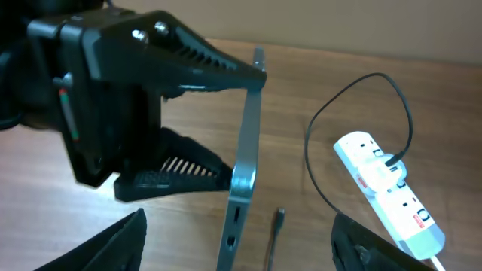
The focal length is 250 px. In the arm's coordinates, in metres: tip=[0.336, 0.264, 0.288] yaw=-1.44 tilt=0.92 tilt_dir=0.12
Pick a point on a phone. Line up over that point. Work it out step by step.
Phone: pixel (240, 197)
Going straight down, the gripper lands at: (237, 224)
Offset right in the picture: about 0.000 m
Offset up in the picture: about 0.005 m
Picture right, in the arm's axes = (cos(yaw), sin(yaw)) = (cos(-1.44), sin(-1.44)) = (0.130, -0.991)
Picture up, in the arm's axes = (-sin(yaw), cos(yaw)) = (0.991, 0.130)
Move = offset right * picture right + offset up * picture up = 0.000 * (0.130, -0.991) + 0.005 * (0.991, 0.130) = (0.005, 0.001) m
New position = tip + move = (0.336, 0.264) + (0.005, 0.001) = (0.341, 0.265) m
Distance to move = sqrt(0.005^2 + 0.001^2) = 0.005 m
Already lined up (within 0.02 m)? 0.005 < 0.02, so yes
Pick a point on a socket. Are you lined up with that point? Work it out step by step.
Socket: pixel (388, 191)
Going straight down, the gripper lands at: (237, 224)
Offset right in the picture: about 0.233 m
Offset up in the picture: about 0.085 m
Picture right, in the arm's axes = (cos(yaw), sin(yaw)) = (cos(-1.44), sin(-1.44)) = (0.130, -0.991)
Picture up, in the arm's axes = (-sin(yaw), cos(yaw)) = (0.991, 0.130)
Move = offset right * picture right + offset up * picture up = 0.233 * (0.130, -0.991) + 0.085 * (0.991, 0.130) = (0.115, -0.220) m
New position = tip + move = (0.336, 0.264) + (0.115, -0.220) = (0.451, 0.044) m
Distance to move = sqrt(0.115^2 + (-0.220)^2) = 0.248 m
Lined up (within 0.02 m)? 0.248 >= 0.02, so no
